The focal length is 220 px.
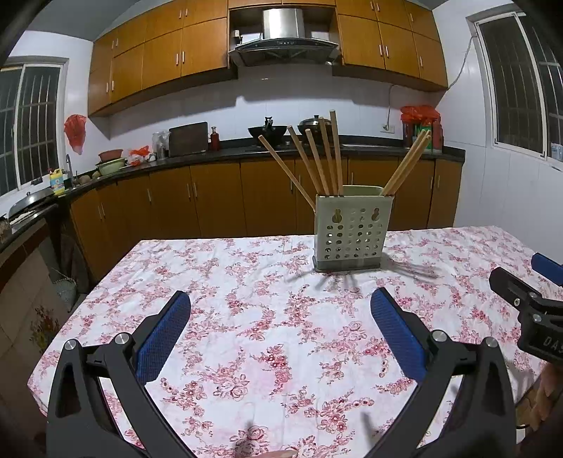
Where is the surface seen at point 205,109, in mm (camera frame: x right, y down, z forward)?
(-721, -1146, 1767)

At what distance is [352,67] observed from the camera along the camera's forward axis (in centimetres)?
136.6

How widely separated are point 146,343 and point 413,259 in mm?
474

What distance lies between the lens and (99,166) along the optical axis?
5.277 feet

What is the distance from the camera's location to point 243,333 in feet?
0.865

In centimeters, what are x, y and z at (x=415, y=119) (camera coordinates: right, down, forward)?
(128.7, -104.4, 159.4)

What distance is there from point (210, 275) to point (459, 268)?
1.687 ft

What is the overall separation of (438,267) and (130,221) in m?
2.097

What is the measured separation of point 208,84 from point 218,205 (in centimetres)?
123.7

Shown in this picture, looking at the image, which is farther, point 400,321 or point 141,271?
point 141,271

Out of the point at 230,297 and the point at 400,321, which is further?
the point at 230,297

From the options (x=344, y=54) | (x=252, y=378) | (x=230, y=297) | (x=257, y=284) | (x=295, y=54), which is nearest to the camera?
(x=252, y=378)

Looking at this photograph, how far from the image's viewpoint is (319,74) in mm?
1642

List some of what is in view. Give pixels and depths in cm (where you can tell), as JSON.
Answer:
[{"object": "pale green perforated utensil holder", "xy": [352, 233], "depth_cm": 35.5}, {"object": "dark kitchen counter", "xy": [246, 148]}, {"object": "floral tablecloth", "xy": [267, 317], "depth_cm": 29.1}]

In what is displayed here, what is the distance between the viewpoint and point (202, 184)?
1498mm

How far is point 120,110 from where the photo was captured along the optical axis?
166.1 centimetres

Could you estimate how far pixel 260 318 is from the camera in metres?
0.289

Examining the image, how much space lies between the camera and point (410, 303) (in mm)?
285
